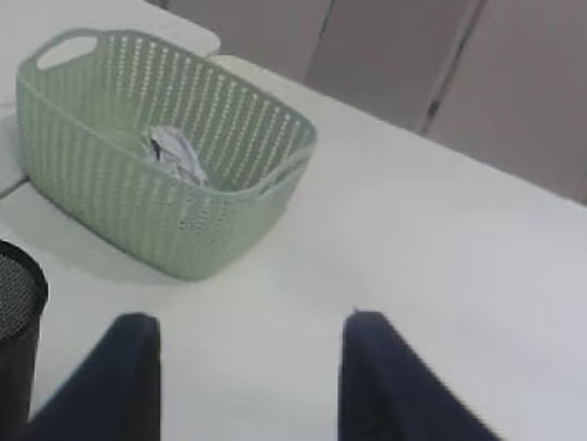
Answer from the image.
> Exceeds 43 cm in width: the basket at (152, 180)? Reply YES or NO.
NO
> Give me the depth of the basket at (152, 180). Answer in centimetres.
55.4
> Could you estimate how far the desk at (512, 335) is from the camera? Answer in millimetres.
635
